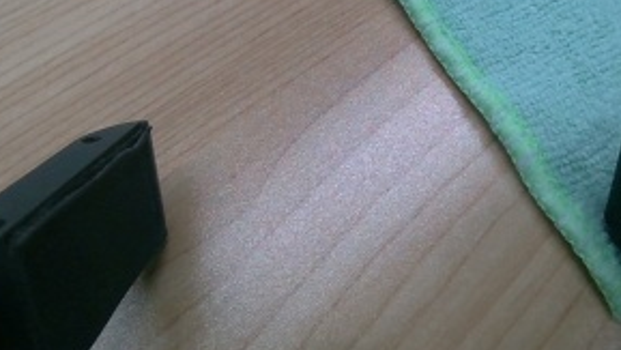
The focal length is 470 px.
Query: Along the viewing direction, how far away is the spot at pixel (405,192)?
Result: Close to 9.9 cm.
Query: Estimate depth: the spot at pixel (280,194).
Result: Estimated at 10.1 cm.
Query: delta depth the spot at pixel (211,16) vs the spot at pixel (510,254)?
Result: My estimate is 2.5 cm.
